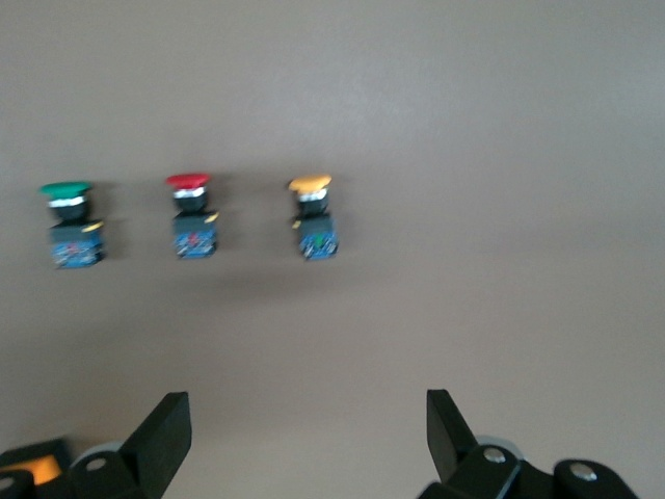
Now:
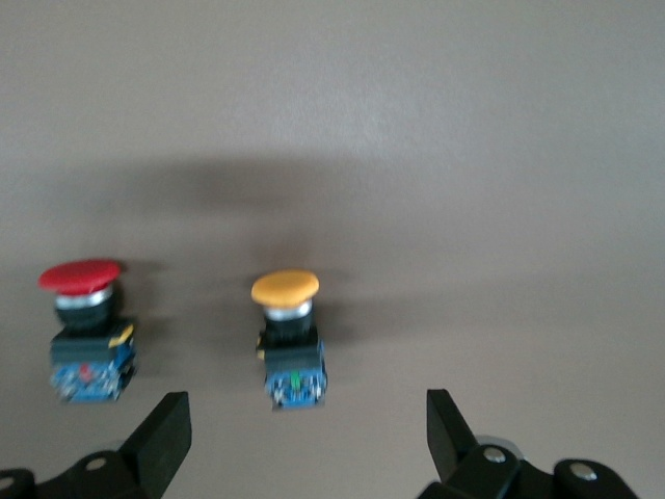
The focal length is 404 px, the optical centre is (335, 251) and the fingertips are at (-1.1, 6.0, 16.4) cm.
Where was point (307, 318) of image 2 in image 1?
[323, 200]
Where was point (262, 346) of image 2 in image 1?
[297, 220]
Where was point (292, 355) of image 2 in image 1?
[315, 223]
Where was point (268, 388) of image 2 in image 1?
[301, 247]
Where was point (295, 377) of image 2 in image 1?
[318, 239]
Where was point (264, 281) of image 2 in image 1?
[296, 179]
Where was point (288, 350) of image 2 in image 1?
[313, 220]
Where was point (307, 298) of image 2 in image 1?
[323, 187]
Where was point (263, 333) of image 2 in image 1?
[296, 214]
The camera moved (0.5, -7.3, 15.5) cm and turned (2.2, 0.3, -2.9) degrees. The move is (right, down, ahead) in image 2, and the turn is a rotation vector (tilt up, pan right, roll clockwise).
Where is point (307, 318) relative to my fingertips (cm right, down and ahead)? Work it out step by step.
In image 1: (323, 200)
Lens distortion: small
With the camera's turn undone = (323, 200) rotated by (-2.2, -0.3, 2.9) degrees = (323, 215)
Parallax in y = 215 - 318 = -103 px
Pixels from centre = 215 - 251 = -36 px
Depth = (focal length × move down - pixels from centre × move ahead) / parallax = (404 × (-7.3) - (-36) × 15.5) / (-103) = (-2949.2 - (-558)) / (-103) = -2391.2 / (-103) = 23.2 cm
Right of the camera = (x - centre x) × depth / focal length = (307 - 335) × 23.2 / 404 = -1.6 cm
Down from the camera = (y - centre y) × depth / focal length = (318 - 251) × 23.2 / 404 = 3.8 cm
From the fingertips = (right, down, depth) - fingertips = (-1.6, 3.8, 23.2) - (-1.1, 6.0, 16.4) = (-0.5, -2.2, 6.8) cm
Would the fingertips close on that exact spot? no
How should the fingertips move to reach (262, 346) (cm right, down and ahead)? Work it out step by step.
In image 1: (297, 220)
Lens distortion: small
With the camera's turn undone = (297, 220) rotated by (-2.2, -0.3, 2.9) degrees = (296, 234)
Parallax in y = 234 - 346 = -112 px
Pixels from centre = 234 - 251 = -17 px
Depth = (focal length × move down - pixels from centre × move ahead) / parallax = (404 × (-7.3) - (-17) × 15.5) / (-112) = (-2949.2 - (-263.5)) / (-112) = -2685.7 / (-112) = 24.0 cm
Right of the camera = (x - centre x) × depth / focal length = (262 - 335) × 24.0 / 404 = -4.3 cm
Down from the camera = (y - centre y) × depth / focal length = (346 - 251) × 24.0 / 404 = 5.6 cm
From the fingertips = (right, down, depth) - fingertips = (-4.3, 5.6, 24.0) - (-1.1, 6.0, 16.4) = (-3.2, -0.4, 7.6) cm
Would the fingertips close on that exact spot? no
